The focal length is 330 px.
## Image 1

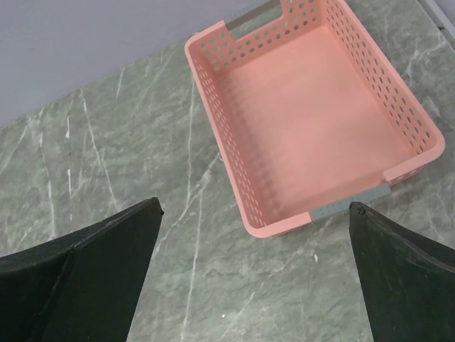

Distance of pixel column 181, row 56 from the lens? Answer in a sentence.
Its depth is about 56.6 cm.
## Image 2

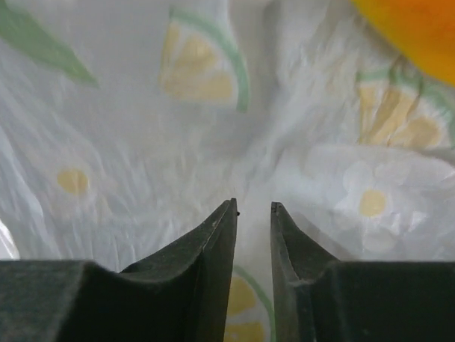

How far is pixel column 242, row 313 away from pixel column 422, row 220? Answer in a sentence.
They're about 11.9 cm apart.
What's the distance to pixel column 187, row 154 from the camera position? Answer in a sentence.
It's roughly 22.8 cm from the lens.
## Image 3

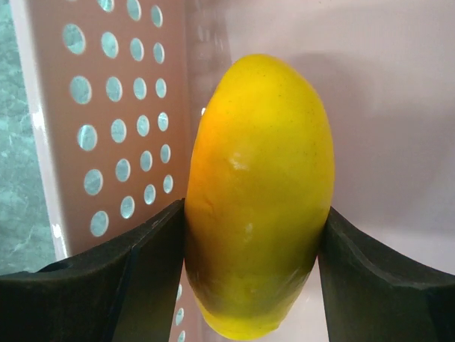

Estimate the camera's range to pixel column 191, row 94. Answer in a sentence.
I'd estimate 16.2 cm.
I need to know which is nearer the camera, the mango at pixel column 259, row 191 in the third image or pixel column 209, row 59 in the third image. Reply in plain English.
The mango at pixel column 259, row 191 in the third image, I think.
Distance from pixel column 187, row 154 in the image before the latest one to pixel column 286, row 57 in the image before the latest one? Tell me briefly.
Close to 9.2 cm.
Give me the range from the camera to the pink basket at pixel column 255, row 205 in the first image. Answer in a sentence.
It's roughly 37.3 cm from the lens.
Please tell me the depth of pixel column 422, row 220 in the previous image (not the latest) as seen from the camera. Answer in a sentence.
It's about 15.8 cm away.
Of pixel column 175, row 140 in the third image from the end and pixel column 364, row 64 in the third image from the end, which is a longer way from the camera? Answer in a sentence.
Pixel column 175, row 140 in the third image from the end is the farther one.
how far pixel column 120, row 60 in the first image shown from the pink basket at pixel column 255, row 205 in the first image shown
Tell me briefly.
roughly 39.7 cm
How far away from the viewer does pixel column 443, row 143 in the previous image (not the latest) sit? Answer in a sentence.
Its depth is about 15.4 cm.
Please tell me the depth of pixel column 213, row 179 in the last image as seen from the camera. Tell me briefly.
About 10.1 cm from the camera.
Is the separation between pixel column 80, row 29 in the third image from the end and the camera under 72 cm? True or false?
True
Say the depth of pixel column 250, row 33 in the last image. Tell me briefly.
Maybe 14.7 cm.
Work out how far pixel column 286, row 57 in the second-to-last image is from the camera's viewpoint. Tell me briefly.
Roughly 19.2 cm.
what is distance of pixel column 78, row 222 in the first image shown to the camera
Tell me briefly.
52.3 cm, roughly.
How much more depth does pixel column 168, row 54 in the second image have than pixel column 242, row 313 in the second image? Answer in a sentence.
Pixel column 168, row 54 in the second image is farther by 3.8 cm.
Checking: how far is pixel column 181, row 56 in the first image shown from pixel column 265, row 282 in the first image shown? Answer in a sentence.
I'd say 39.7 cm.
